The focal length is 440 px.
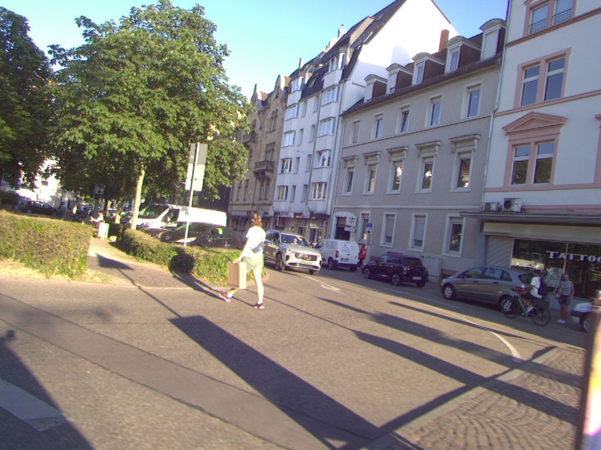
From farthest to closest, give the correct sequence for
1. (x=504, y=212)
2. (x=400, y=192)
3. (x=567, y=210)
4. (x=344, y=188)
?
1. (x=344, y=188)
2. (x=400, y=192)
3. (x=504, y=212)
4. (x=567, y=210)

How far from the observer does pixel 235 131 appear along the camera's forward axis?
18.4 m

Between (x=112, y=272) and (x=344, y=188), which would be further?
(x=344, y=188)

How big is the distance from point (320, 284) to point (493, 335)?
698cm

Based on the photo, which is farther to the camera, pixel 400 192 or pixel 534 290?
pixel 400 192

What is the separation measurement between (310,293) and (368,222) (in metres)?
20.0

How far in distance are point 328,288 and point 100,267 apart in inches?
291

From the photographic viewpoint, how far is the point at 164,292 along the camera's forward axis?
8614 millimetres

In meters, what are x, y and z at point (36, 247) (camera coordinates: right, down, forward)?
(-4.98, 0.42, 8.30)

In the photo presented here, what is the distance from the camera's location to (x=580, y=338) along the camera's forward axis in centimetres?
1234

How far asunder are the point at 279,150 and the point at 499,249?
3073cm

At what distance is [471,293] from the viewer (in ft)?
56.8

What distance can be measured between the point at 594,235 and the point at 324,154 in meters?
25.5

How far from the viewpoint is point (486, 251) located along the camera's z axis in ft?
74.2

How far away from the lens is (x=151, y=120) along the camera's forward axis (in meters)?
15.7

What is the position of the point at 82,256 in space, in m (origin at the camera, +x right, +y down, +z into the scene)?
(-4.26, 0.59, 8.57)

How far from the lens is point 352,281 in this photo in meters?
20.9

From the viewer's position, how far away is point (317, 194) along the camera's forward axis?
38842 mm

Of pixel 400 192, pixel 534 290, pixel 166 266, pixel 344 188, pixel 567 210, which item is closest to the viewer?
pixel 166 266

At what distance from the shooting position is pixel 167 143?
731 inches

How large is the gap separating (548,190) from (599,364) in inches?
547

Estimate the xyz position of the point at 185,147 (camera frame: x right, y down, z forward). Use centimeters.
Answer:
(-517, -334, 1981)

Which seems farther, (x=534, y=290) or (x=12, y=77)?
(x=12, y=77)
